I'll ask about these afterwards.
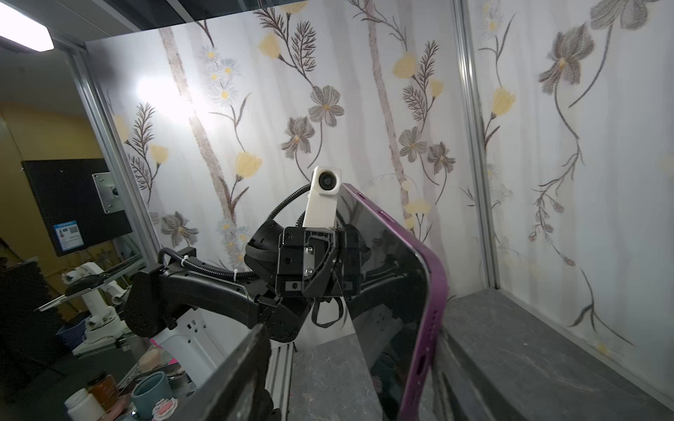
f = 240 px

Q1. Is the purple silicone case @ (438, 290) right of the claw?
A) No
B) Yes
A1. B)

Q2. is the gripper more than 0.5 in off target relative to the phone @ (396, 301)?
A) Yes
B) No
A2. A)

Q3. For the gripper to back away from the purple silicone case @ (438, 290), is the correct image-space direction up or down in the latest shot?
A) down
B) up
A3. A)

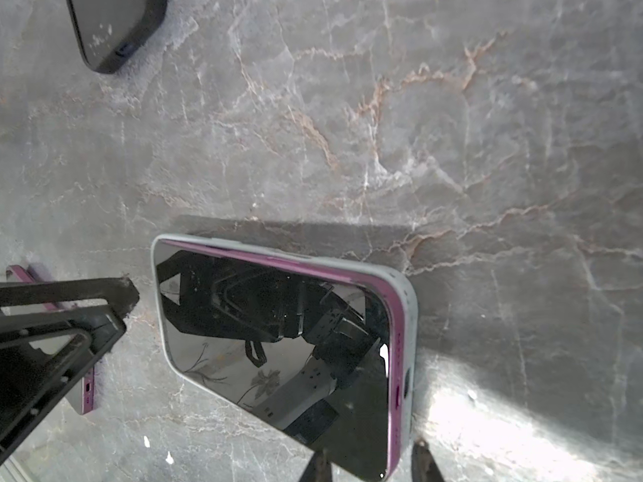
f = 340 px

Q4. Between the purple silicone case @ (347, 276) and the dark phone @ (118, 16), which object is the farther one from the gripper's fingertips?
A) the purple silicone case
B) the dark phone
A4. B)

